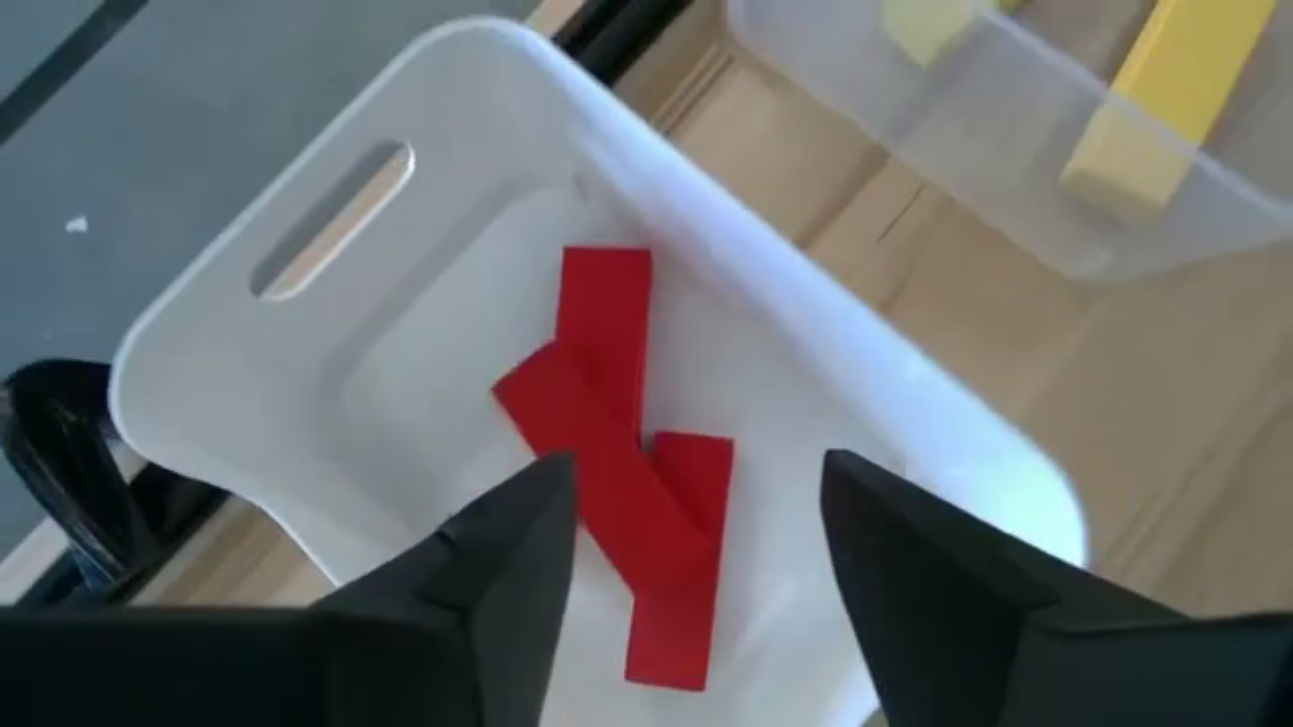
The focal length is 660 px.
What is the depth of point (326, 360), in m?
0.22
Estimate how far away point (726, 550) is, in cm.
21.5
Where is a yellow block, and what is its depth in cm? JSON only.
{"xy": [1128, 168], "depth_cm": 16.1}
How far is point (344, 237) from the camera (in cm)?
20.0
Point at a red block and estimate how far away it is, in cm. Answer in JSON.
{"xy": [649, 536], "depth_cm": 19.1}
